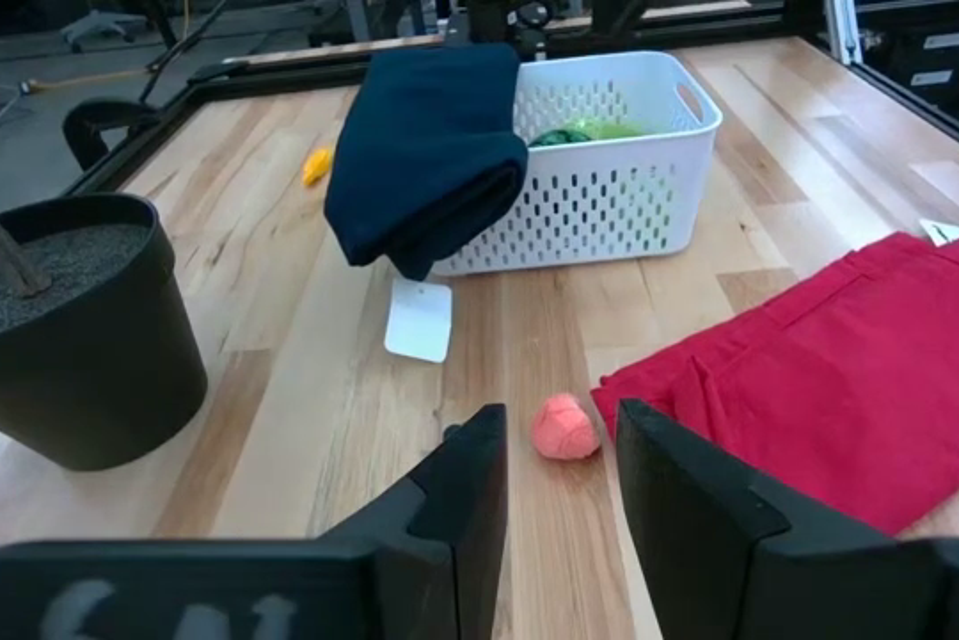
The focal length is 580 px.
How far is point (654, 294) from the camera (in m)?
0.347
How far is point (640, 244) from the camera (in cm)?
36.2
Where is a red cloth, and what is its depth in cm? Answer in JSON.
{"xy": [879, 381], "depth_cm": 26.7}
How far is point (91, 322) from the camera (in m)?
0.233
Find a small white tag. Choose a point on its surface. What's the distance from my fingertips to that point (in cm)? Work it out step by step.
Where the fingertips would meet: pixel (557, 426), depth ≈ 11.0 cm
Small white tag: pixel (418, 335), depth ≈ 32.2 cm
Forward = object depth - fingertip depth = 32.2 - 11.0 = 21.2 cm
Right of the fingertips ≈ -5.8 cm
Down from the fingertips ≈ -1.4 cm
Distance = √(forward² + right² + down²) = √(21.2² + (-5.8)² + (-1.4)²) = 22.0 cm
